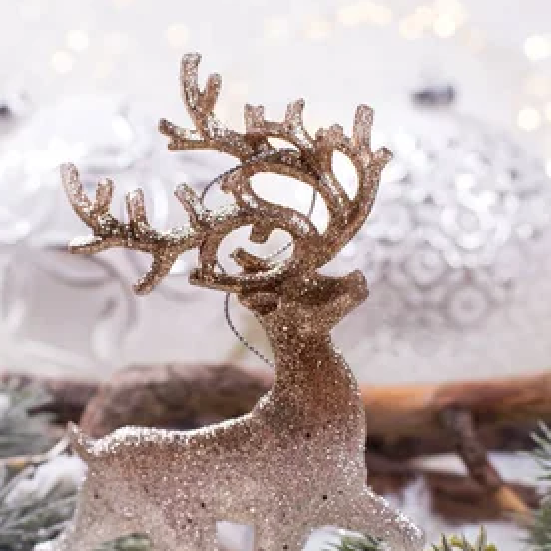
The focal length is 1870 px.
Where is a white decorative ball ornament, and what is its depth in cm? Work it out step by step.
Position in the image: (62, 284)
Edges: (44, 106), (104, 374)
Span in the image = sqrt((104 - 44)^2 + (374 - 106)^2) = 275 px
Physical span ≈ 8.7 cm
Distance from the camera = focal length * physical span / span in the image = 1870 * 8.7 / 275 = 59.2 cm
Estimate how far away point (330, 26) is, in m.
0.81
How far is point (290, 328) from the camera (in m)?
0.37
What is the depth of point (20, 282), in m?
0.60
